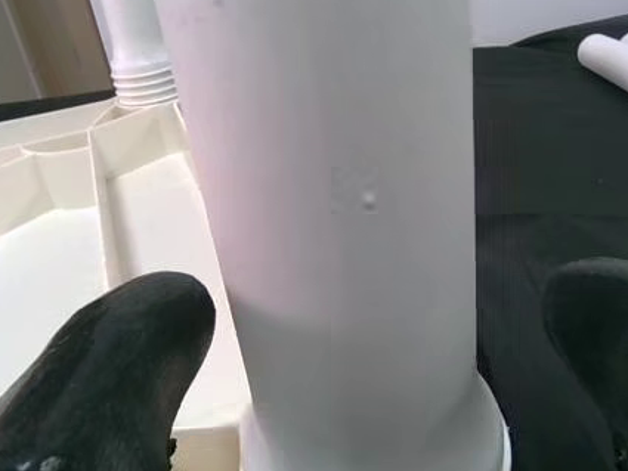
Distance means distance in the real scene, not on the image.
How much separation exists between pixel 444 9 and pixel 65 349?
0.061m

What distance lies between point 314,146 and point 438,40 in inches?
0.79

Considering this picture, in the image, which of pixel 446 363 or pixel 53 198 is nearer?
pixel 446 363

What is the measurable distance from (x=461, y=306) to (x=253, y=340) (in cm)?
3.2

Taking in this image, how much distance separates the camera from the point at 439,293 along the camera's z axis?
0.084 meters

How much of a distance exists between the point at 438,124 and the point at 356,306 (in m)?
0.026

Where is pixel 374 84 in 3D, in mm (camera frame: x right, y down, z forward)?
(7, -17, 69)

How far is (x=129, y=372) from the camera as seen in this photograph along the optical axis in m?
0.071

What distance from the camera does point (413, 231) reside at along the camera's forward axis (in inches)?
3.10

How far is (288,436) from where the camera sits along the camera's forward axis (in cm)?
9.4

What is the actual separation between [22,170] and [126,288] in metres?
0.232

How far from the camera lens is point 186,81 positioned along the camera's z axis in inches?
2.98

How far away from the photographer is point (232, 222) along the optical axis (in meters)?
0.082

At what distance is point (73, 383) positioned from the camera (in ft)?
0.215

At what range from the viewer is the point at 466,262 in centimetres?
8.9

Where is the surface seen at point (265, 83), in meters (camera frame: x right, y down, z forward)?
(-0.006, -0.017, 0.068)

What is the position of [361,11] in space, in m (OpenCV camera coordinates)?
(0.005, -0.025, 0.065)

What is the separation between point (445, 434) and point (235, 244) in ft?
0.142

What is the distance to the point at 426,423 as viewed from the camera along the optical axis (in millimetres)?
89

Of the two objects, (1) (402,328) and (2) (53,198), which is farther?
(2) (53,198)
